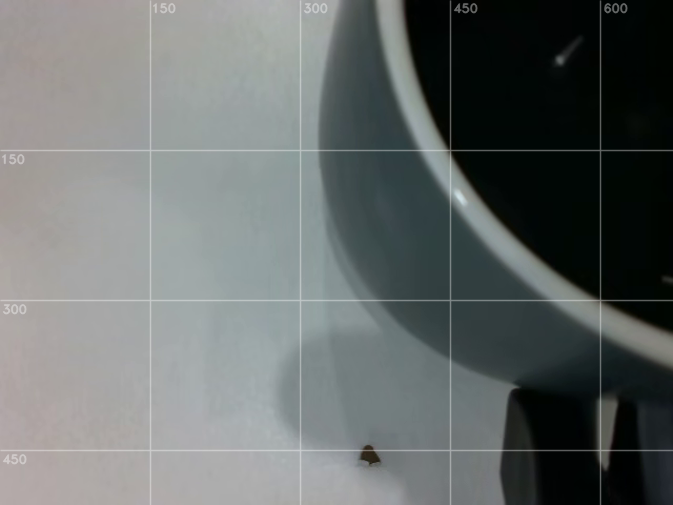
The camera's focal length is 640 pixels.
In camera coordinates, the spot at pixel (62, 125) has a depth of 16.2 centimeters.
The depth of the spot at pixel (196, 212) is 16.1 centimeters.
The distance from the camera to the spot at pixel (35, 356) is 15.2 centimeters.
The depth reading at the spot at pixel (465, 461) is 15.5 centimeters.
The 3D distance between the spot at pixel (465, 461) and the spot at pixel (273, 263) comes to 6.7 centimeters.
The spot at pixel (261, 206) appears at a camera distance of 16.3 centimeters.
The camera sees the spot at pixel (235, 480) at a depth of 15.0 centimeters.
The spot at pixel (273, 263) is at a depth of 16.0 centimeters.
